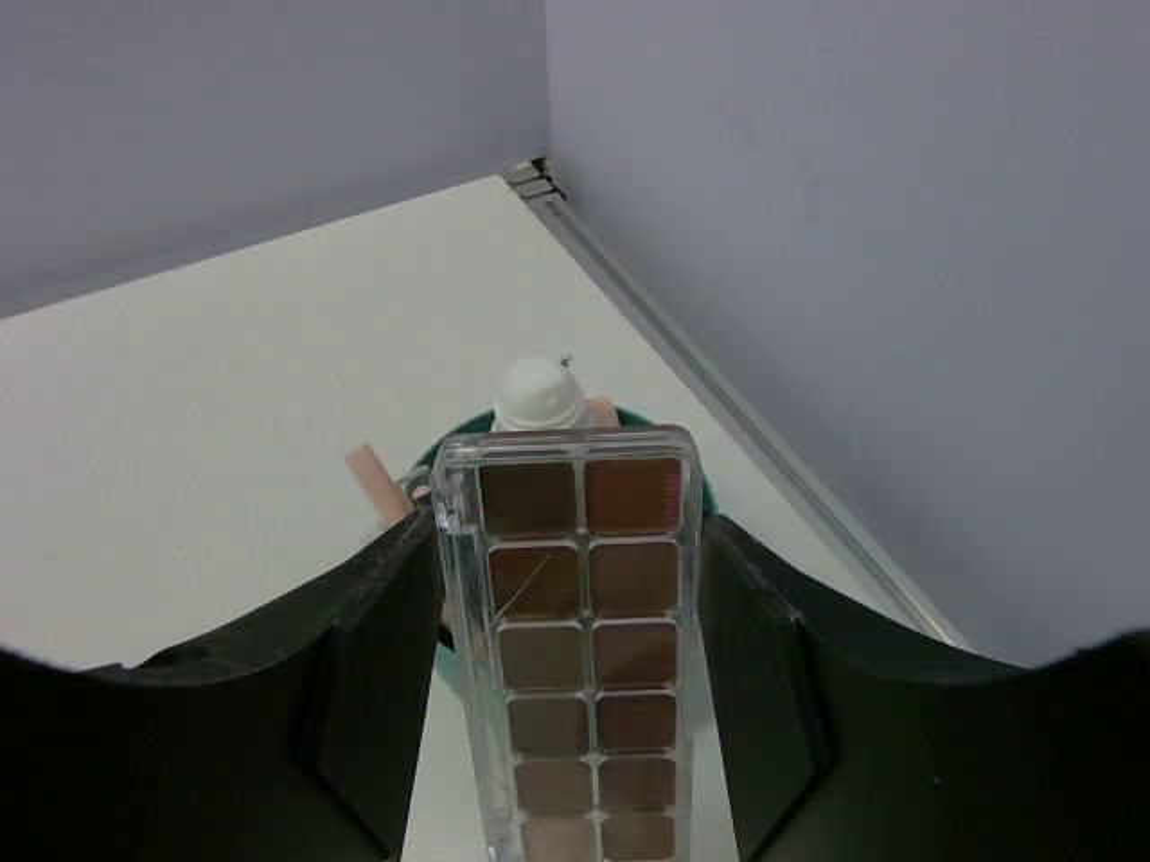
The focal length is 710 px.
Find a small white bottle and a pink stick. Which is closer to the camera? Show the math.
Small white bottle: at (541, 394), depth: about 25.0 cm
Pink stick: at (374, 482), depth: about 29.8 cm
Comparison: 25.0 < 29.8
Closer to the camera: small white bottle
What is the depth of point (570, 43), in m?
0.62
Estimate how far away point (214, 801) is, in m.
0.06
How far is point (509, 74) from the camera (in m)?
0.67
